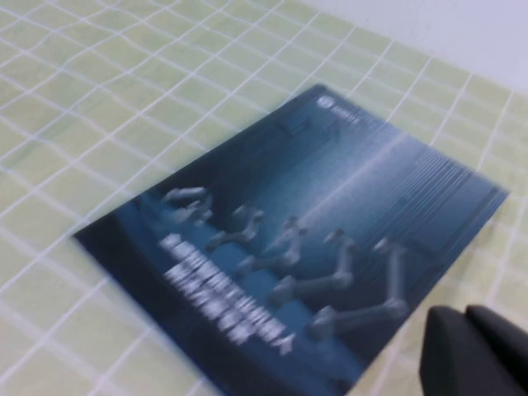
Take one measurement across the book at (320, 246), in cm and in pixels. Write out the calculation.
True span: about 20.9 cm
Edge pixels: (222, 143), (398, 328)
Span in the image = sqrt((398 - 222)^2 + (328 - 143)^2) = 255 px
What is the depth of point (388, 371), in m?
0.326
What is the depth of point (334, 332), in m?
0.333
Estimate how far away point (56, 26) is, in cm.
50.6
